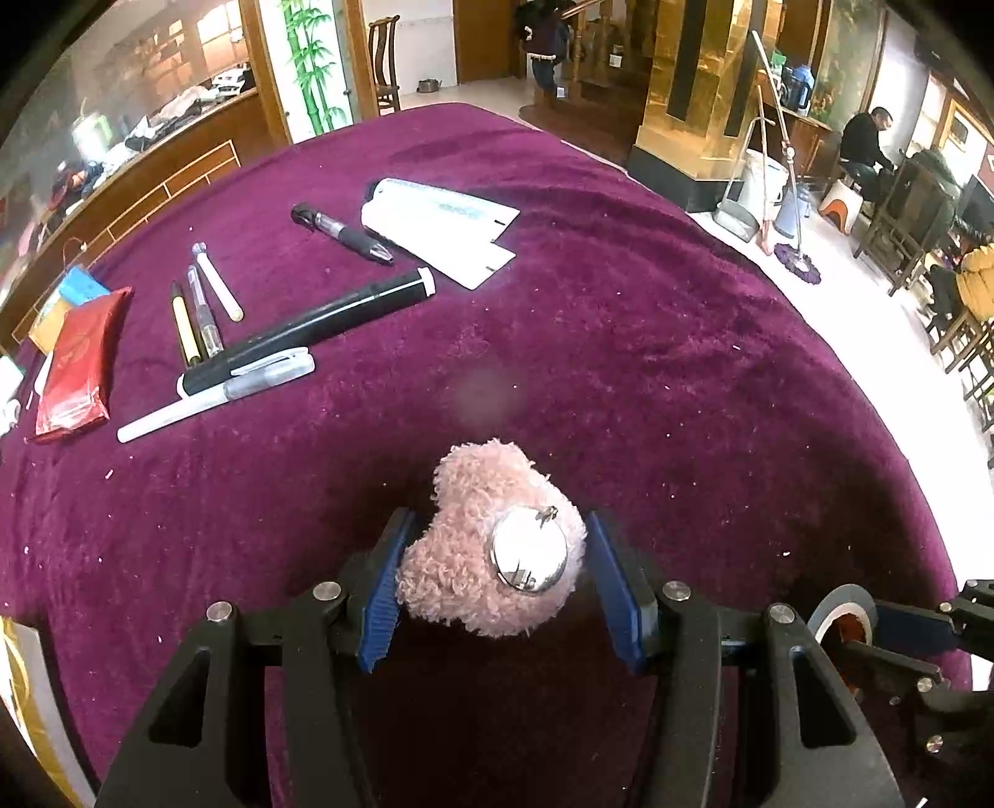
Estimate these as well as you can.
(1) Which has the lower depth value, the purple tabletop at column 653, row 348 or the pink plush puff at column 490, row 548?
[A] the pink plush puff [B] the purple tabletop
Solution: [A] the pink plush puff
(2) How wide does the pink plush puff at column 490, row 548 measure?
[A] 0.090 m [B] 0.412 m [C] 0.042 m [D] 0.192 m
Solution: [C] 0.042 m
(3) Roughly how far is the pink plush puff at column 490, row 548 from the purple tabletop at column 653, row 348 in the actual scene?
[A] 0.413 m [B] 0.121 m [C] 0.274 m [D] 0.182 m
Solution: [B] 0.121 m
